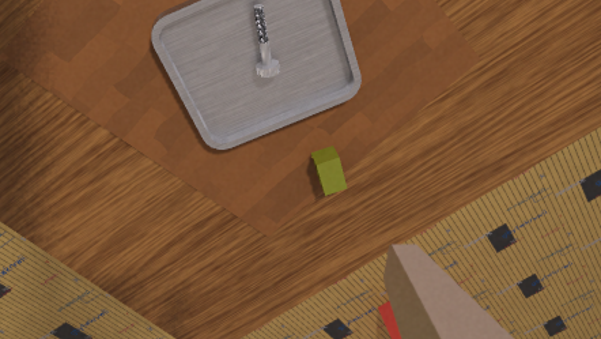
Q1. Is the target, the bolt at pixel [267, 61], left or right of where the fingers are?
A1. Going by the photo, right.

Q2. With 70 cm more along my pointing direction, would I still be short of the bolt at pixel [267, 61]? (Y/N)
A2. N.

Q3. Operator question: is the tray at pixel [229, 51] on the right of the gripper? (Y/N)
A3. Y.

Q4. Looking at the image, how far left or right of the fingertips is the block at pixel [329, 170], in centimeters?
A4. 10.4 cm right, more or less.

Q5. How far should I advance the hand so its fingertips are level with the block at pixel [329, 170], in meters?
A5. Around 0.298 m to go.

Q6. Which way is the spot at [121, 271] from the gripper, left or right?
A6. Easy: left.

